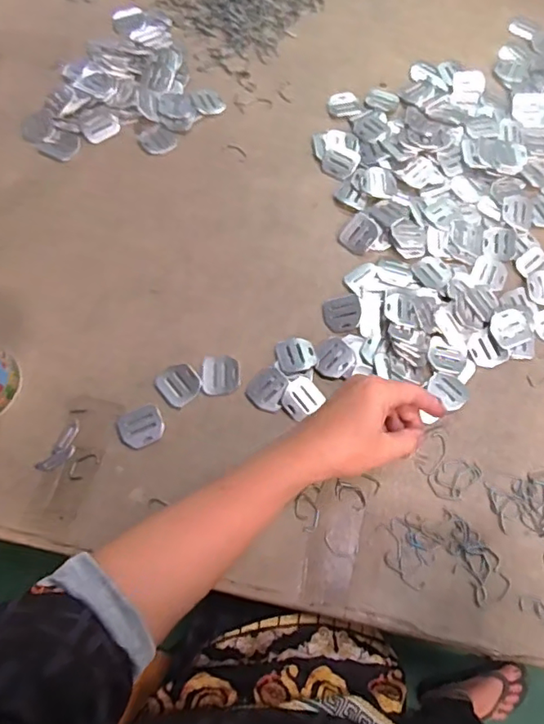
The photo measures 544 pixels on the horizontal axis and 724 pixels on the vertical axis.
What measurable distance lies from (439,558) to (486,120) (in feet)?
1.691

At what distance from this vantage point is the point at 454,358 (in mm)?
548

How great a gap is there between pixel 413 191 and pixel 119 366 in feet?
1.241

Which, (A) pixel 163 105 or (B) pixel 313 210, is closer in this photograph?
(B) pixel 313 210

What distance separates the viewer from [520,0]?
75.7 cm

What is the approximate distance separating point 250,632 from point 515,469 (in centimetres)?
29.6

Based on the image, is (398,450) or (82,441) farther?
(82,441)

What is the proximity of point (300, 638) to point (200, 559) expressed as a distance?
18.1 centimetres

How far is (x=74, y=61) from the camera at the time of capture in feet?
2.452

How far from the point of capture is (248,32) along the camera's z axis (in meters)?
0.749

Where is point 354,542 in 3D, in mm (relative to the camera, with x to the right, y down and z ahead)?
(76, 164, 489)

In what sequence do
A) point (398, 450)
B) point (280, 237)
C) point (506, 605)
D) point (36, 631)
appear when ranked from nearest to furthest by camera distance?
point (36, 631)
point (398, 450)
point (506, 605)
point (280, 237)

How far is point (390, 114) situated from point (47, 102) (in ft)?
1.347

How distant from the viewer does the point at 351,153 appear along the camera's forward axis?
659 millimetres

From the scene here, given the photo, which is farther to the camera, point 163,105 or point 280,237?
point 163,105

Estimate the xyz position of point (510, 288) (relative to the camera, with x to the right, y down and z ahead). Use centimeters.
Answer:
(26.0, -7.9, 57.7)

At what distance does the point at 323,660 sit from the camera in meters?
0.501

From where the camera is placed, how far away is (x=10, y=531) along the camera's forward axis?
525 mm

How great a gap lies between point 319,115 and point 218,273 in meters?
0.255

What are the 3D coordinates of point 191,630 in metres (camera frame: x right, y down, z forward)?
(-0.079, 0.275, 0.571)

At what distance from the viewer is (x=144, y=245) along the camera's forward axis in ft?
2.055

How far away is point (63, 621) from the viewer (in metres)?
0.345

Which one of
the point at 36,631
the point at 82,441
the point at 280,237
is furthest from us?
the point at 280,237
